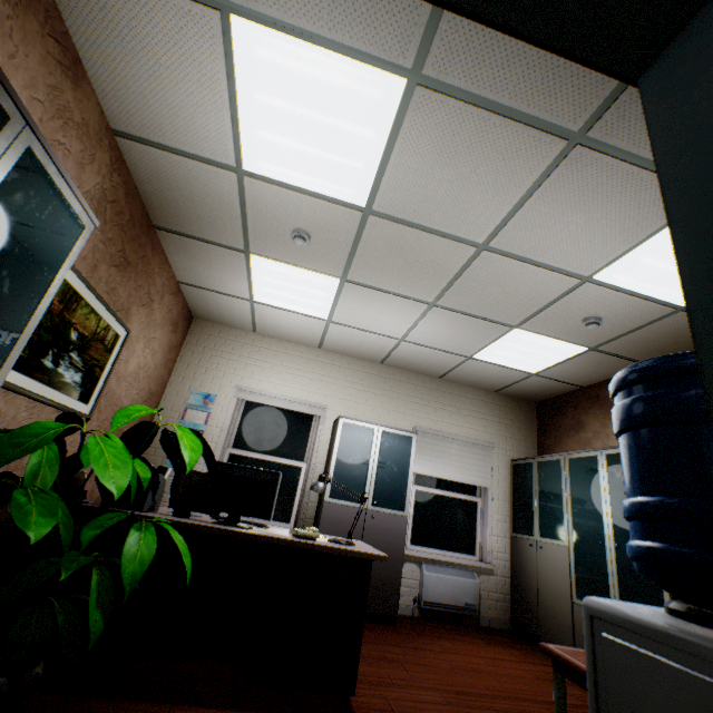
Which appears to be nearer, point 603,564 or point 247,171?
point 247,171

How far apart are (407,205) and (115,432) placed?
11.9ft

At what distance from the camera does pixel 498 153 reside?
7.25 feet

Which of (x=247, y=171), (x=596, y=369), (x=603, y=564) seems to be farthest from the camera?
(x=596, y=369)

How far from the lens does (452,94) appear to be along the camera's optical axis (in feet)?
6.44

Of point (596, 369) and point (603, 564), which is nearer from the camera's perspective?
point (603, 564)

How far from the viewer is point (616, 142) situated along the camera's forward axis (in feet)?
6.67

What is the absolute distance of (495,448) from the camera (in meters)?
5.64

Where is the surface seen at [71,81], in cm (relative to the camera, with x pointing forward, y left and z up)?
(209, 167, 161)

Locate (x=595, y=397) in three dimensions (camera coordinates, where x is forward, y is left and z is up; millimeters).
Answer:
(4930, -3304, -562)

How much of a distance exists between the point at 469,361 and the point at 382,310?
5.51 ft

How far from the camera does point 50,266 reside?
1.54m

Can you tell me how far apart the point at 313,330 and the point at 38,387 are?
10.0ft

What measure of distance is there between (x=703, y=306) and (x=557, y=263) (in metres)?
2.84

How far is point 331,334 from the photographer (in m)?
5.01

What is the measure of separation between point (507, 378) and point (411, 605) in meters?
3.37

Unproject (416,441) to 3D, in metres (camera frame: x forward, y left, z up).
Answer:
(5.34, -0.89, -1.28)

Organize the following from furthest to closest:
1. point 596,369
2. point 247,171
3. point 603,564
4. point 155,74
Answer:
1. point 596,369
2. point 603,564
3. point 247,171
4. point 155,74

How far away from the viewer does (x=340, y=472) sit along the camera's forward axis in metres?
4.46

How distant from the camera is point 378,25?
5.67ft

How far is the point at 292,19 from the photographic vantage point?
177cm

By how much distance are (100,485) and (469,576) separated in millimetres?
4580

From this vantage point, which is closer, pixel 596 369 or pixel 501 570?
pixel 596 369
